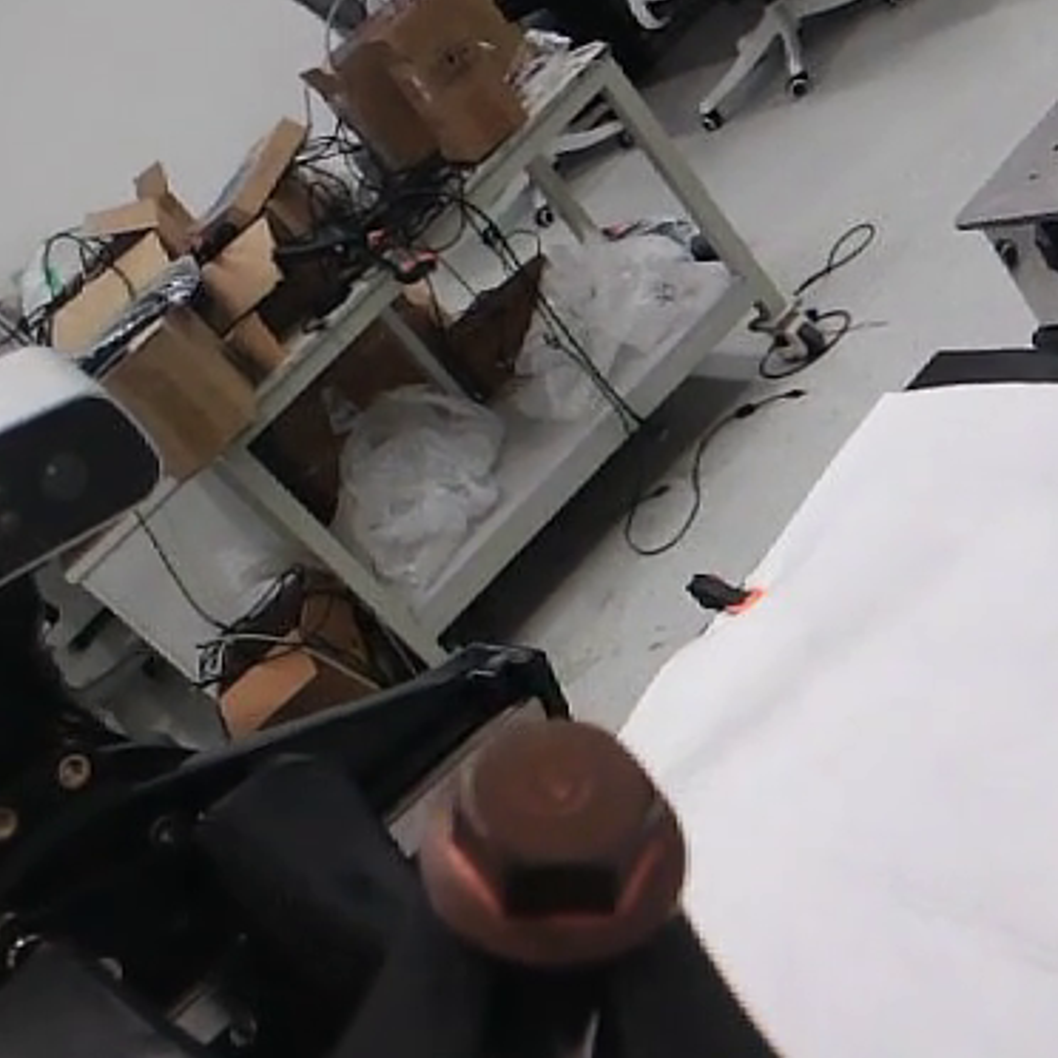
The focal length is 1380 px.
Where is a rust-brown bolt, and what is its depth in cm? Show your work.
Location: (558, 851)
Endpoints: (469, 769), (642, 942)
Span in the image = √((642 - 469)² + (942 - 769)²) = 245 px
Physical span ≈ 1.8 cm
Distance = focal length × physical span / span in the image = 1380 × 1.8 / 245 = 10.1 cm
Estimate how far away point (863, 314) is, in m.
2.606
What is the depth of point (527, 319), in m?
2.848
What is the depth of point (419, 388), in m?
2.930
